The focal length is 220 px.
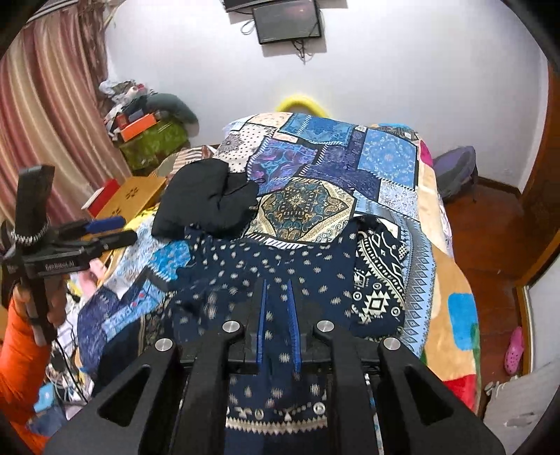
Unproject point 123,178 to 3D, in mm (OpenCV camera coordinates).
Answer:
(-1276, -465, 1476)

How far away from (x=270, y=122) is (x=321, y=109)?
765 millimetres

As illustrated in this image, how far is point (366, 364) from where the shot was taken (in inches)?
2.44

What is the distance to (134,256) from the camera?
1.613ft

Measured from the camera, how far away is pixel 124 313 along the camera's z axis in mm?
414

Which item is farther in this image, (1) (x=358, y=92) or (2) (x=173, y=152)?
(2) (x=173, y=152)

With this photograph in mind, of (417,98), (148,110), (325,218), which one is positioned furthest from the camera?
(148,110)

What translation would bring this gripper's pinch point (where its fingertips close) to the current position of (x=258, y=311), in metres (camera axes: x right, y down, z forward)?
(-0.008, -0.003, -0.041)

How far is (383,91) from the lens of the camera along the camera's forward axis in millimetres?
1022

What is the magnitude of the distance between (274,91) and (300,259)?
136.2cm

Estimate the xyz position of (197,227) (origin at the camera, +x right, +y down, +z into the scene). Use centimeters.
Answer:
(-16.4, -1.2, 45.2)

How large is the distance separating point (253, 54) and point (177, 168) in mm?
907

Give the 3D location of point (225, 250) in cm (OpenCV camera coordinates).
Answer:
(-9.1, 3.3, 40.5)

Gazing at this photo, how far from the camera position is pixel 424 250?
310mm

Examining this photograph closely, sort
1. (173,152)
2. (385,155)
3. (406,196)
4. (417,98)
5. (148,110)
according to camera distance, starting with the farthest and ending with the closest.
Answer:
1. (173,152)
2. (148,110)
3. (417,98)
4. (385,155)
5. (406,196)

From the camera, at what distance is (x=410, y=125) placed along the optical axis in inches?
44.24

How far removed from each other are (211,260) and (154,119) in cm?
140.7

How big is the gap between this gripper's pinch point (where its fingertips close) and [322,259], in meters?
0.190

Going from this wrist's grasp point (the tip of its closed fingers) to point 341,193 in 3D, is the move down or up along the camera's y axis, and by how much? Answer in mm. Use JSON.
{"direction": "up", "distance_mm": 123}

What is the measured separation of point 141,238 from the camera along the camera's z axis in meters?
0.519

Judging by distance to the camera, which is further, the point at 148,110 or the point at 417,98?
the point at 148,110

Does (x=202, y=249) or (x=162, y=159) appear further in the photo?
(x=162, y=159)

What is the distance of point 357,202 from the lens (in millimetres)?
447

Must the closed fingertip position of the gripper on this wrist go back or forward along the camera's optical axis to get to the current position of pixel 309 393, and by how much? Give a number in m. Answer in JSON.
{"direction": "forward", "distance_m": 0.039}

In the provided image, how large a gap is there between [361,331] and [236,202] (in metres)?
0.409

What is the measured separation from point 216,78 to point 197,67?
0.631 ft

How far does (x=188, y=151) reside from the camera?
1087 mm
